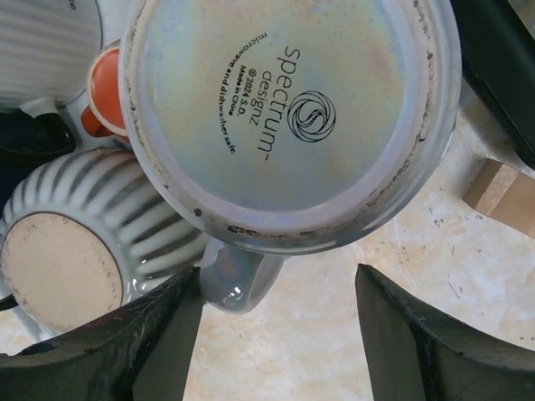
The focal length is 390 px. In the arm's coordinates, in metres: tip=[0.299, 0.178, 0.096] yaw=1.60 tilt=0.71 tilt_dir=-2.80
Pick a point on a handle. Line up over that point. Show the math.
Handle: at (239, 271)
Where the gripper would land: (279, 273)
Offset right in the image ~ -0.006 m
Offset up in the image ~ 0.007 m
Image right, in the arm's axes = (cos(yaw), sin(yaw)) = (cos(1.60), sin(1.60)) = (-0.029, 1.000)
Image up, in the arm's axes = (-sin(yaw), cos(yaw)) = (-1.000, -0.029)
Move = offset right * image right + offset up * image up = -0.006 * (-0.029, 1.000) + 0.007 * (-1.000, -0.029) = (-0.007, -0.006) m
Target = tip + move = (0.299, 0.178) + (-0.007, -0.006) = (0.292, 0.172) m
Distance to move = sqrt((-0.007)**2 + (-0.006)**2) = 0.009 m
Lined up before the move (within 0.02 m)? 0.009 < 0.02, so yes
